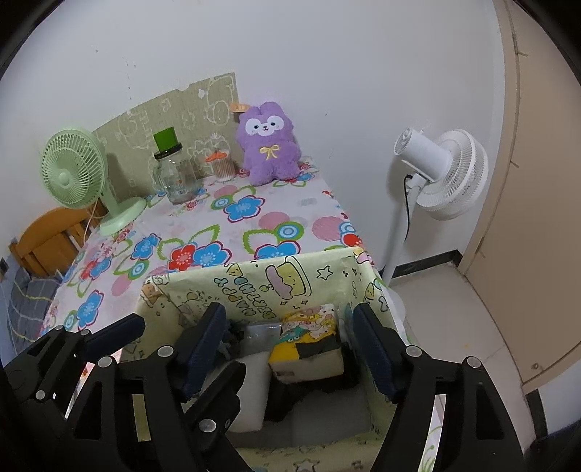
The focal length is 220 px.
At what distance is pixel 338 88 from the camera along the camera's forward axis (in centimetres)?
48.7

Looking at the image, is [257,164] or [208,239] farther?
[257,164]

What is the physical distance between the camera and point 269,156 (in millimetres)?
463

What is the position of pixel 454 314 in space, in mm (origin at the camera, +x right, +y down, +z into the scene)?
(856, 338, 891)

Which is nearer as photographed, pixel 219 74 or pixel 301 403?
pixel 301 403

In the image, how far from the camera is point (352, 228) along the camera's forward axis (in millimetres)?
345

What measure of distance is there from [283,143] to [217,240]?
267mm

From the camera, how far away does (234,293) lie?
0.185 metres

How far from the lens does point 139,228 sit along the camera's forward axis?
45.4cm

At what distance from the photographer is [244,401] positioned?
0.137 metres

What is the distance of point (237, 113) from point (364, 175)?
17.32 inches

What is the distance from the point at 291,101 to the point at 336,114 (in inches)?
5.21

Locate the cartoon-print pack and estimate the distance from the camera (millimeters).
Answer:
[309, 336], 157 millimeters

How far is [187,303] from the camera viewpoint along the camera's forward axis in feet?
0.635

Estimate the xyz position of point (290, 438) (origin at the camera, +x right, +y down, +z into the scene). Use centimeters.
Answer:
(0.2, 16.0, 13.9)

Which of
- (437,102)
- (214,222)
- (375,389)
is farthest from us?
(437,102)

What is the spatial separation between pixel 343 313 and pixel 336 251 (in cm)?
6.7

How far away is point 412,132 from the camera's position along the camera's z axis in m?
0.448
